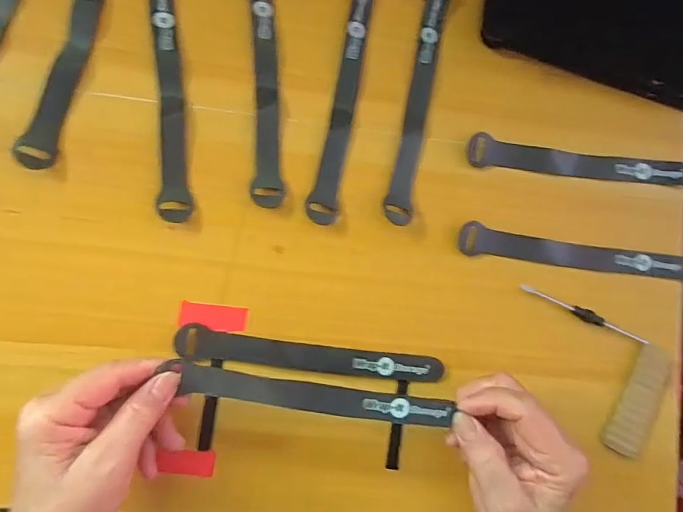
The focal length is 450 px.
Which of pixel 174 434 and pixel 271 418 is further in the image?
pixel 271 418

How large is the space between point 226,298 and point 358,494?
0.575ft

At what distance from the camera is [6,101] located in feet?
1.039

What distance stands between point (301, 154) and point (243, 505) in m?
0.261

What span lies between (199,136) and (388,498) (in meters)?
0.303

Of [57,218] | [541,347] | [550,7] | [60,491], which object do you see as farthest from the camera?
[550,7]

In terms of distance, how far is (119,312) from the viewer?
329 millimetres

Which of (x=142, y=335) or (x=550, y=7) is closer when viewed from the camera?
(x=142, y=335)

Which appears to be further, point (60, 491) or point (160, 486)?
point (160, 486)

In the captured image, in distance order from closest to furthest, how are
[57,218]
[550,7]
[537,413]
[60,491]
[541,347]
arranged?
[60,491] → [537,413] → [57,218] → [541,347] → [550,7]

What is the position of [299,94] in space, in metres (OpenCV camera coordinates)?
(-0.033, -0.125, 0.344)

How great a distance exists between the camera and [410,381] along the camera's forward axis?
0.346 m

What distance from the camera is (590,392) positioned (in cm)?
36.4

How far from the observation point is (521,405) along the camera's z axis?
28.6 cm

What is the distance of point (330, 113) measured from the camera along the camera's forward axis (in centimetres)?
34.6

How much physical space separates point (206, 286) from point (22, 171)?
0.152 m

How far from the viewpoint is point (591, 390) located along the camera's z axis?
364 mm

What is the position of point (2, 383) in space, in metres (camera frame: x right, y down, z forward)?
(-0.243, 0.091, 0.319)

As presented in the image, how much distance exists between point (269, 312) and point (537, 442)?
0.642ft

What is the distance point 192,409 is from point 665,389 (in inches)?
14.36

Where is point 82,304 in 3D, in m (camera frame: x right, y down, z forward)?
(-0.189, 0.035, 0.324)

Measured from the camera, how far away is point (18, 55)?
1.046 feet

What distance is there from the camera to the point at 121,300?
0.329 metres
